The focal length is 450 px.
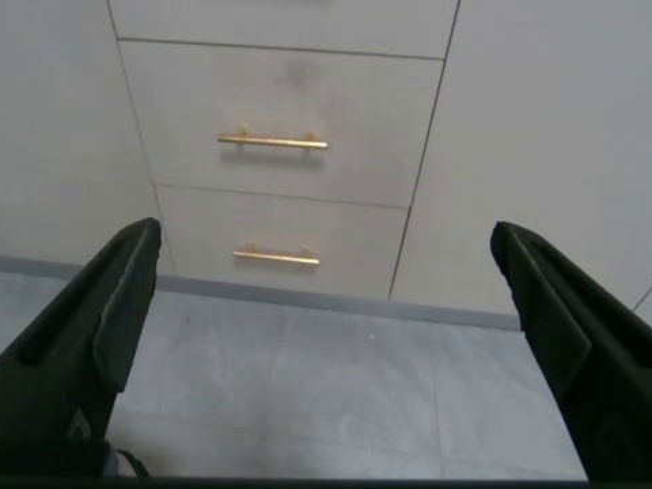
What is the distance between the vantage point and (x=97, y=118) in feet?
2.108

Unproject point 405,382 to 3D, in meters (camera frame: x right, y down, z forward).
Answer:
(0.143, 0.252, 0.823)

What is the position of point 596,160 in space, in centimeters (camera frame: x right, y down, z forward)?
(38.6, -12.0, 65.9)

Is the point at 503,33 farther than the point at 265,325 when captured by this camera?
No

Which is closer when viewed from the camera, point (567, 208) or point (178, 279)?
point (567, 208)

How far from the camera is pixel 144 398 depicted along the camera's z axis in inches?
30.95

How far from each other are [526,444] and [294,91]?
688mm

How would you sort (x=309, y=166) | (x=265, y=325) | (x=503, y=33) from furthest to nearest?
(x=265, y=325) → (x=309, y=166) → (x=503, y=33)

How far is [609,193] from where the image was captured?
27.61 inches

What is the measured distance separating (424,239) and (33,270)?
0.862 m

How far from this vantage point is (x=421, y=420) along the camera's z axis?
78.9 centimetres

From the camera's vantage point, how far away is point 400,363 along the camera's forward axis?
0.847 m

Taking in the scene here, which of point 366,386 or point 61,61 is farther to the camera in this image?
point 366,386

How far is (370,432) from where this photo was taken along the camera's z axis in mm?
773

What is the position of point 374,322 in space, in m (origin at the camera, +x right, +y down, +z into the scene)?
(0.094, 0.157, 0.903)

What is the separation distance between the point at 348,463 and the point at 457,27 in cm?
66.8

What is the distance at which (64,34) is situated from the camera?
0.555 m

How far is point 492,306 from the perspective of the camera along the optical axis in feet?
3.018

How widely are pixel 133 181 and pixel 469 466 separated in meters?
0.732

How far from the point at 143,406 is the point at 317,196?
0.488 meters

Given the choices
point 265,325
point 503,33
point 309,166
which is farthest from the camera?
point 265,325

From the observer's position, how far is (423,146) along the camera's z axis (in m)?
0.654

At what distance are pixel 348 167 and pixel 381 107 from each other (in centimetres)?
10.9
